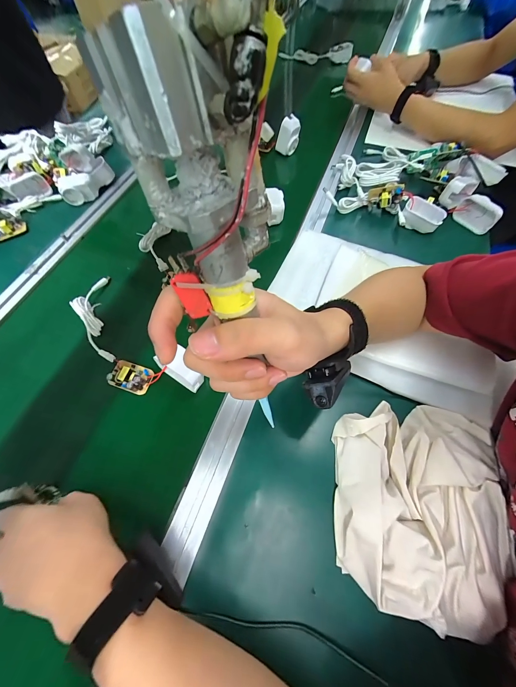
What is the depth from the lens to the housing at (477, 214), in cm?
50.2
